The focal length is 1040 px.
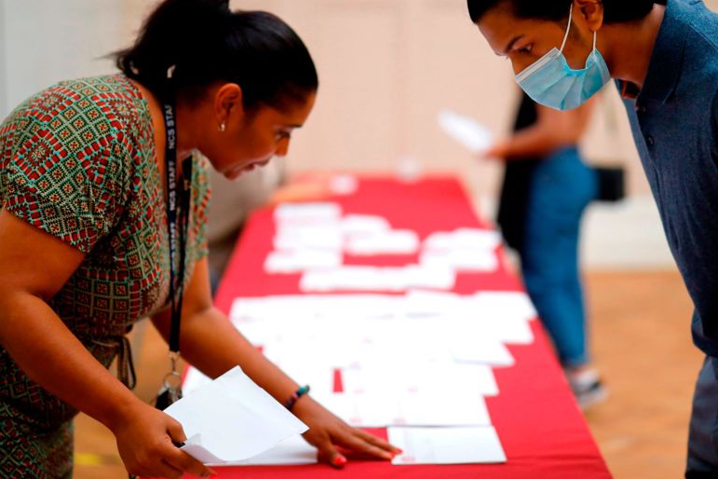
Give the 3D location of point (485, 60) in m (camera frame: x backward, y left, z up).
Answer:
(-7.03, -0.86, 1.21)

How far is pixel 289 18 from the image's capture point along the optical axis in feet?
22.6

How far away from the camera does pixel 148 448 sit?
141 centimetres

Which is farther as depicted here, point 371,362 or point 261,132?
point 371,362

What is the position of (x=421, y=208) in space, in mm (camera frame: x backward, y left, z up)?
(-4433, -266, 133)

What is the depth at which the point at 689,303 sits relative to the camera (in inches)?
222

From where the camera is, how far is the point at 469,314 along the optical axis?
2.70 metres

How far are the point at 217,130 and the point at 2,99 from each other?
215 centimetres

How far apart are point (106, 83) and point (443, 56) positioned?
571cm

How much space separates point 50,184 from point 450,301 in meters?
1.63

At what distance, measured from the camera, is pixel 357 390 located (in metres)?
2.13

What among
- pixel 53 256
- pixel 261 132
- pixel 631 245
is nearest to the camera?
pixel 53 256

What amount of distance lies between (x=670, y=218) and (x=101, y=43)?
4147 millimetres

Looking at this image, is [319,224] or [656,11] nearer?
[656,11]

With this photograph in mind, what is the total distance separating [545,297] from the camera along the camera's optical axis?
410 centimetres

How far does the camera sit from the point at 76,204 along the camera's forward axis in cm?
141

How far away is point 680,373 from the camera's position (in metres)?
4.48

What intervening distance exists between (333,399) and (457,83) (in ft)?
17.2

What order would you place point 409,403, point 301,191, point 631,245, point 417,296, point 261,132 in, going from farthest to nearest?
point 631,245
point 301,191
point 417,296
point 409,403
point 261,132

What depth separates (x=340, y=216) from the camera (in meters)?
4.24

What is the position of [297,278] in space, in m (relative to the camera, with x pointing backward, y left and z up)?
(-3.20, 0.19, -0.12)

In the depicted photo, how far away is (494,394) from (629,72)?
823 millimetres

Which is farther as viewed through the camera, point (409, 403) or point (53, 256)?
point (409, 403)
